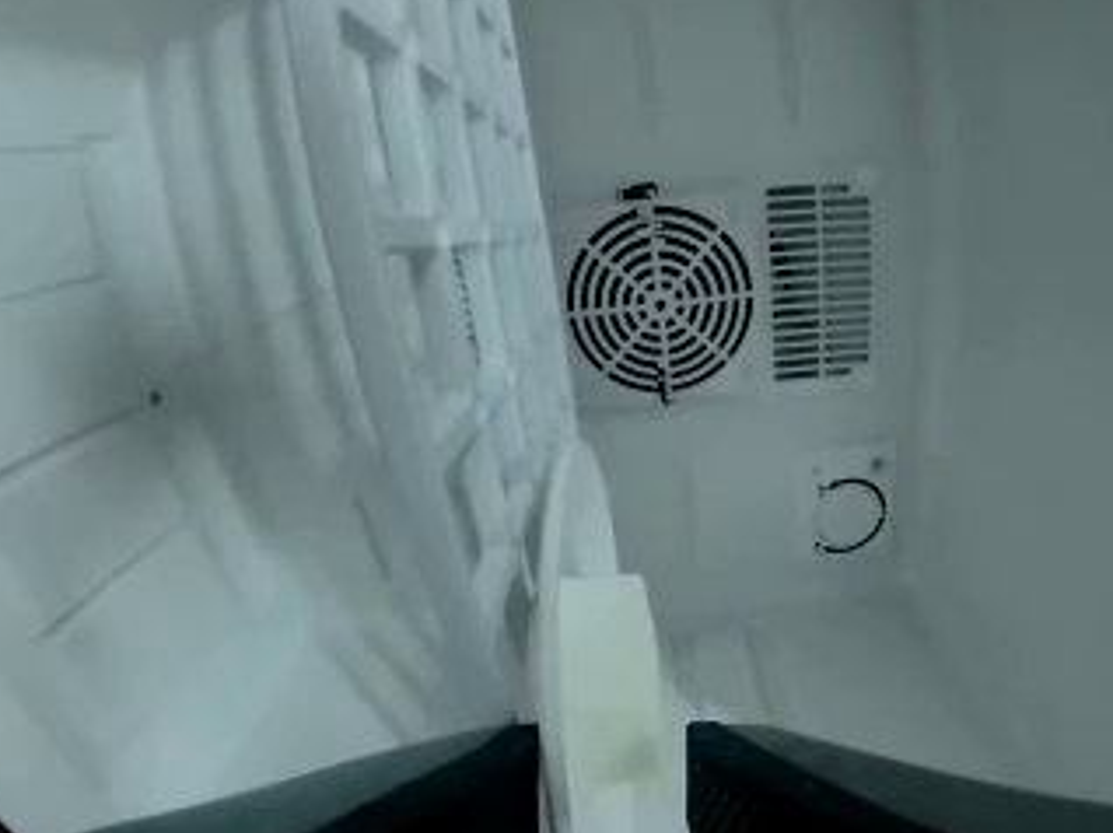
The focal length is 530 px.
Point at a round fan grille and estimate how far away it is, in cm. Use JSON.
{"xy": [659, 285], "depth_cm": 23.3}
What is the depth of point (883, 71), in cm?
19.0
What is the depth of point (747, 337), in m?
0.243
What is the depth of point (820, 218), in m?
0.220
